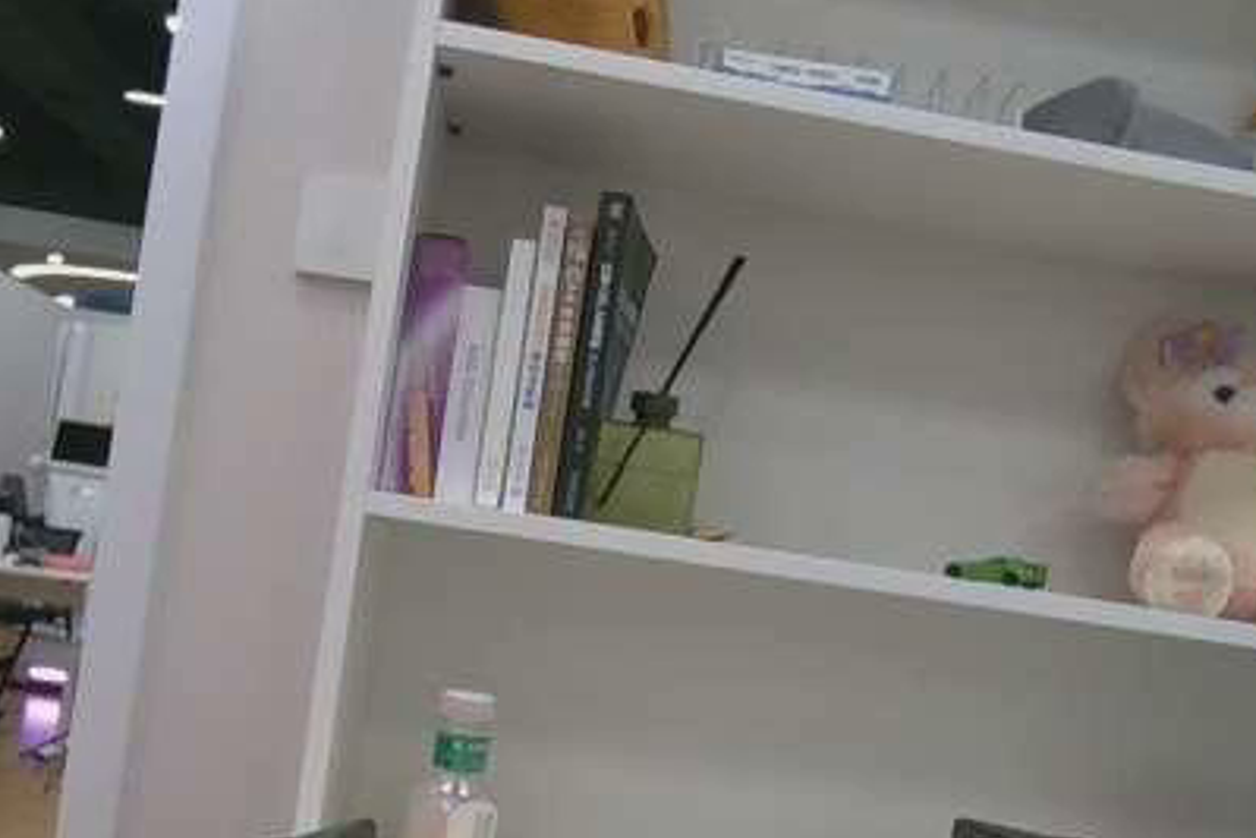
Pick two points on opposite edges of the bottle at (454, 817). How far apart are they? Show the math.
Physical size: about 6.5 cm
Opposite edges: (409, 811), (497, 823)
Size in pixels = sqrt((497 - 409)^2 + (823 - 811)^2) = 89 px
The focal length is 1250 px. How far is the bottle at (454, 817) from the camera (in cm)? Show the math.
Distance from the camera = focal length * physical size / size in pixels = 1250 * 6.5 / 89 = 91.3 cm
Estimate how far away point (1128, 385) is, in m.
1.149
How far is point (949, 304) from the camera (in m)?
1.168
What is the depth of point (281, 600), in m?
1.142
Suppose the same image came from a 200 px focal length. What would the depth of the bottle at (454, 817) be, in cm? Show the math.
Distance from the camera = focal length * physical size / size in pixels = 200 * 6.5 / 89 = 14.6 cm
